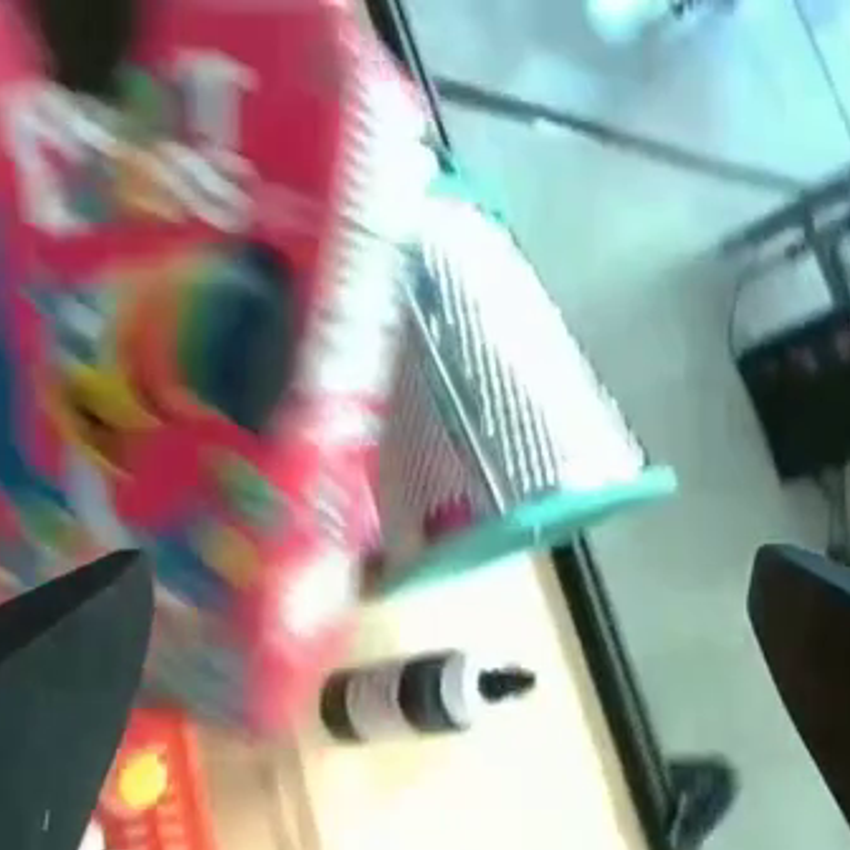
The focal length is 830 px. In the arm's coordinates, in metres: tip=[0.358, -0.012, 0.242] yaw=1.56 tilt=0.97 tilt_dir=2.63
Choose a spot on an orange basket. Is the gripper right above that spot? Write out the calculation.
Orange basket: at (150, 813)
Spot straight below the gripper: (289, 651)
Offset right in the picture ≈ 0.038 m, after correcting for the viewing angle (in raw pixels, the point is left of the landing spot)
Offset up in the picture ≈ -0.024 m
Picture right, in the arm's axes = (cos(yaw), sin(yaw)) = (cos(1.56), sin(1.56)) = (0.011, 1.000)
Picture up, in the arm's axes = (-sin(yaw), cos(yaw)) = (-1.000, 0.011)
Move = offset right × picture right + offset up × picture up = 0.038 × (0.011, 1.000) + (-0.024) × (-1.000, 0.011) = (0.024, 0.038) m
New position = tip + move = (0.358, -0.012) + (0.024, 0.038) = (0.382, 0.026) m
Length of the move = √(0.024² + 0.038²) = 0.045 m
Lined up (within 0.02 m)? 0.045 ≥ 0.02, so no
